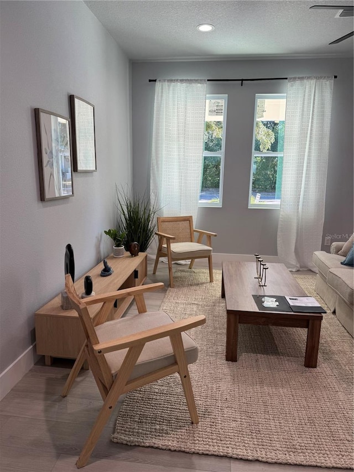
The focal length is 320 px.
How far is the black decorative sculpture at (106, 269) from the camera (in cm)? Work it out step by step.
Opposite edges: (105, 259), (105, 277)
Real span ≈ 15.9 cm
Apparent span = 277 − 259 = 18 px
Depth = focal length × real span ÷ apparent span = 320 × 15.9 ÷ 18 = 282.7 cm
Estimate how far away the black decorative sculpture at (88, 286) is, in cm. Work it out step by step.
Opposite edges: (85, 275), (89, 296)
Real span ≈ 14.8 cm
Apparent span = √((89 − 85)² + (296 − 275)²) = 21 px
Depth = focal length × real span ÷ apparent span = 320 × 14.8 ÷ 21 = 225.5 cm
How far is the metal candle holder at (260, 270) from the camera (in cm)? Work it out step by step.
Opposite edges: (260, 256), (260, 286)
Real span ≈ 26.6 cm
Apparent span = 286 − 256 = 30 px
Depth = focal length × real span ÷ apparent span = 320 × 26.6 ÷ 30 = 283.7 cm
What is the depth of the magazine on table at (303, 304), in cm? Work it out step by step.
Opposite edges: (285, 297), (326, 312)
Real span ≈ 30.5 cm
Apparent span = √((326 − 285)² + (312 − 297)²) = 44 px
Depth = focal length × real span ÷ apparent span = 320 × 30.5 ÷ 44 = 221.8 cm
